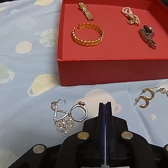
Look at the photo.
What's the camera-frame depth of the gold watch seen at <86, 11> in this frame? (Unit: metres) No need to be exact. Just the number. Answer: 0.29
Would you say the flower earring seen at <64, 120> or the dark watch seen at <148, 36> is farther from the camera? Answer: dark watch
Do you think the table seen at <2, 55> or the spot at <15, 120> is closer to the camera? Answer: spot at <15, 120>
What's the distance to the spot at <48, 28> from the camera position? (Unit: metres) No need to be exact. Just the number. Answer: 0.25
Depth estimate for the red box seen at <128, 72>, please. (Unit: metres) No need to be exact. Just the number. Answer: 0.17
